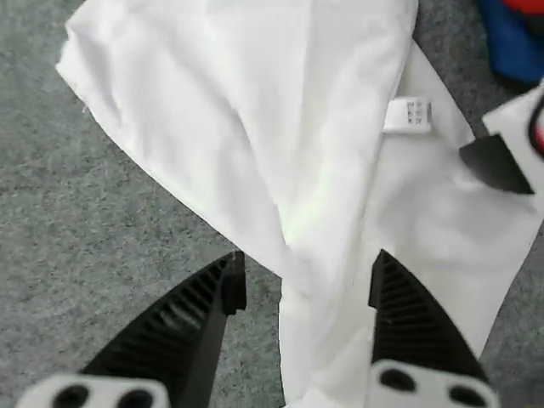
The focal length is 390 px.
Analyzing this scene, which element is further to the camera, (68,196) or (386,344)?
(68,196)

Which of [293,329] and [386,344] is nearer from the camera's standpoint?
[386,344]

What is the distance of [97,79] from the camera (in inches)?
6.76

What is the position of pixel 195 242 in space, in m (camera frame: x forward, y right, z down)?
(0.187, -0.032, 0.020)

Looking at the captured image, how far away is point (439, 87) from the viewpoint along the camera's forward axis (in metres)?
0.184

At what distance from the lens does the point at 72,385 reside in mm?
72

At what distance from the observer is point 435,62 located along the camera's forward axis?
184mm

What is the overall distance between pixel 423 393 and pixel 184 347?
0.050 metres

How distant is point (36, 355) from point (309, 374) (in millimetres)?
134

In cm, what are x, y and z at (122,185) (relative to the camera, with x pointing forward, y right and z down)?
(18.0, -6.5, -0.7)

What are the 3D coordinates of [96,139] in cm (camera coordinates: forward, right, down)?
(17.7, -7.5, -2.8)

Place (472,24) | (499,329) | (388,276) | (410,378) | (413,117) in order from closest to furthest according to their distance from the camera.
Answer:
(410,378), (388,276), (413,117), (472,24), (499,329)

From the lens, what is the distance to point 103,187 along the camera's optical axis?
0.180m

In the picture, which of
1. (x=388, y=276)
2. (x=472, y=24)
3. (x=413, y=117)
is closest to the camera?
(x=388, y=276)

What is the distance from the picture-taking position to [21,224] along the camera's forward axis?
180 mm

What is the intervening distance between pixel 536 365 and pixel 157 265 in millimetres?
210

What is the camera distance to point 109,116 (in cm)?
17.5

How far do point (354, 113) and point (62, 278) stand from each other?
6.13 inches

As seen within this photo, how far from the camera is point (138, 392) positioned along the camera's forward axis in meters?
0.072

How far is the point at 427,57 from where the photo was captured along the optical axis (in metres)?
0.183

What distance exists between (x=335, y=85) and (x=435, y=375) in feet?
0.425

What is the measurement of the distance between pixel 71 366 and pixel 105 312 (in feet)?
0.109

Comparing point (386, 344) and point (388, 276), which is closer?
point (386, 344)
